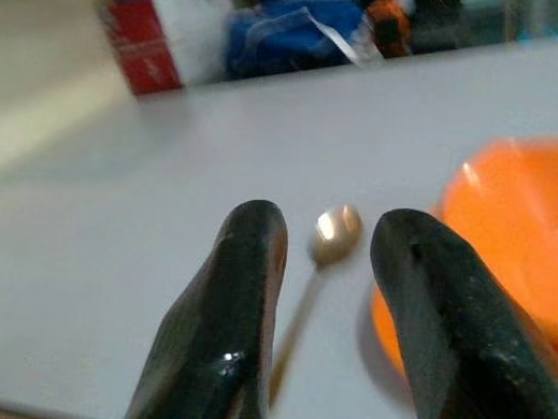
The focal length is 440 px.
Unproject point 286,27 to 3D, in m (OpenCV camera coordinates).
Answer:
(0.016, -0.379, 0.889)

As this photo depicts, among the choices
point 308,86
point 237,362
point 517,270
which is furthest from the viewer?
point 308,86

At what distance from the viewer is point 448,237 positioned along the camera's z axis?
0.08 m

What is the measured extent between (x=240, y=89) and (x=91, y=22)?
40.4 centimetres

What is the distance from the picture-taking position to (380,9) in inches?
34.21

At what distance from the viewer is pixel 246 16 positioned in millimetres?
925

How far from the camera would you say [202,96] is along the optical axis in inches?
32.08

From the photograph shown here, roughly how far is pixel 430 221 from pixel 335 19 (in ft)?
2.93

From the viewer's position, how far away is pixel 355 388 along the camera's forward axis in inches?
9.22

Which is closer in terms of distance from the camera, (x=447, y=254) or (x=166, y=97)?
(x=447, y=254)

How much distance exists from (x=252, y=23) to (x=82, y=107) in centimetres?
40.4

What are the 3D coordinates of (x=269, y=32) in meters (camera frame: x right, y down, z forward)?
(-0.020, -0.372, 0.900)

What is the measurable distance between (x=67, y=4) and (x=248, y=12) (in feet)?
1.23

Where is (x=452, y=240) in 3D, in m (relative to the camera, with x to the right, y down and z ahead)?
(0.031, 0.005, 0.077)

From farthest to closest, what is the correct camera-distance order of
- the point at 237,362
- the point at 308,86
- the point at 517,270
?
the point at 308,86 > the point at 517,270 > the point at 237,362

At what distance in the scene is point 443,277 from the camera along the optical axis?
0.07 m

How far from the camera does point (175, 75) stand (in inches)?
38.63

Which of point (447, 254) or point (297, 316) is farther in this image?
point (297, 316)

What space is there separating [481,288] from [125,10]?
3.356ft

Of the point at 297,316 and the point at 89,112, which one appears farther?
the point at 89,112

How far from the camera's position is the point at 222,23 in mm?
1146

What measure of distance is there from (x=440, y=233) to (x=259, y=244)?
33 millimetres

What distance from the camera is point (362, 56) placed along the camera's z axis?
0.82m
